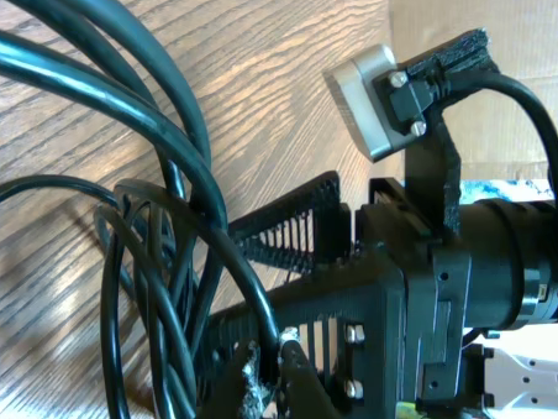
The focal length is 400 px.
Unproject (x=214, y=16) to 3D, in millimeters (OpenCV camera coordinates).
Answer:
(-40, -119, 248)

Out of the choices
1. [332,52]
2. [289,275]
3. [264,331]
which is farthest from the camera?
[332,52]

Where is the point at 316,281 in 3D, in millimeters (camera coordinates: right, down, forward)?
(12, 23, 131)

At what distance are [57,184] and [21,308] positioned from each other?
0.05 meters

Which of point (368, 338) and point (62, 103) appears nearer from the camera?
point (368, 338)

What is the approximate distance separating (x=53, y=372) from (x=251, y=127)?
0.20 metres

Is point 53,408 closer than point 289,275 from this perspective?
Yes

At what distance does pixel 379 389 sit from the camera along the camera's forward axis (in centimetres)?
12.7

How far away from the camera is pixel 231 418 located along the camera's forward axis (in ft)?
0.19

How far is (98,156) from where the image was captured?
17.2 centimetres

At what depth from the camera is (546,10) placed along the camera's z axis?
697 millimetres

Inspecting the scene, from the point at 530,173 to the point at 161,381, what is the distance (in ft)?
3.05

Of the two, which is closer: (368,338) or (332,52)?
(368,338)

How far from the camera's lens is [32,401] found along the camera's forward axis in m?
0.15

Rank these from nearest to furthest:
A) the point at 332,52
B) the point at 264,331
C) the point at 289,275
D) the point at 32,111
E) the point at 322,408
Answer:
1. the point at 322,408
2. the point at 264,331
3. the point at 32,111
4. the point at 289,275
5. the point at 332,52

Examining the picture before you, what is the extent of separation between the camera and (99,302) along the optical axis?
172 mm

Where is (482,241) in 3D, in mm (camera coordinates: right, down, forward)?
(82, 13, 162)

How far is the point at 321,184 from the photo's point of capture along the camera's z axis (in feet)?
0.74

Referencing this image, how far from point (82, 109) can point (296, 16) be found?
10.25 inches

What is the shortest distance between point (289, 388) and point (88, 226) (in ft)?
0.43

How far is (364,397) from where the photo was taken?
0.424 ft

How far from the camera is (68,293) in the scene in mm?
159

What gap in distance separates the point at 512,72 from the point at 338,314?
2.699 ft
